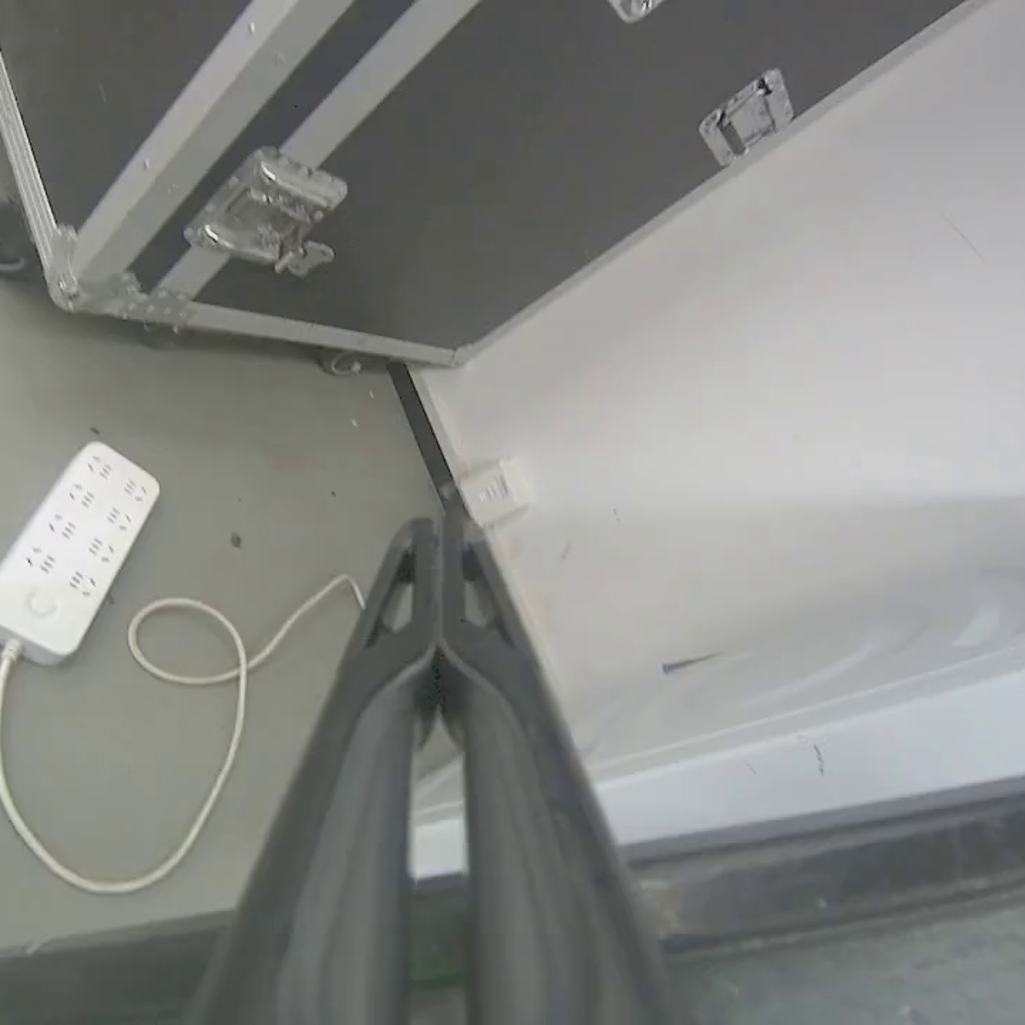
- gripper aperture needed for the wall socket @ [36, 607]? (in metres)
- Roughly 0.097 metres.
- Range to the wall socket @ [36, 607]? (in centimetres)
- Roughly 64.8 centimetres.
